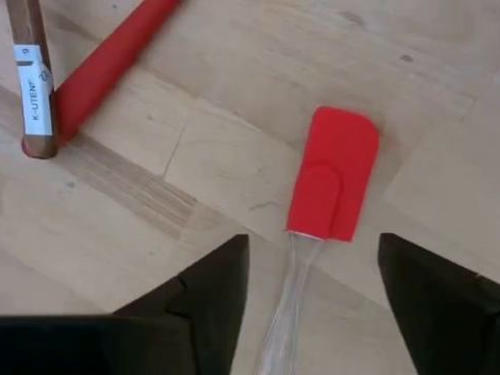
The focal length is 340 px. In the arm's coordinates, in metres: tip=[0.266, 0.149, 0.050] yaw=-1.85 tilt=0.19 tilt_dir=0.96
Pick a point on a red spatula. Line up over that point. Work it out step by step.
Red spatula: at (331, 174)
Where the gripper would land: (322, 198)
Gap right in the picture ≈ 0.003 m
Gap up in the picture ≈ 0.011 m
Picture right, in the arm's axes = (cos(yaw), sin(yaw)) = (cos(-1.85), sin(-1.85)) = (-0.276, -0.961)
Picture up, in the arm's axes = (-sin(yaw), cos(yaw)) = (0.961, -0.276)
Move = gap right · picture right + gap up · picture up = 0.003 · (-0.276, -0.961) + 0.011 · (0.961, -0.276) = (0.010, -0.006) m
Goal = tip + move = (0.266, 0.149) + (0.010, -0.006) = (0.276, 0.143) m
Distance to move = √(0.010² + (-0.006)²) = 0.012 m
Already lined up (within 0.02 m)? 0.012 < 0.02, so yes
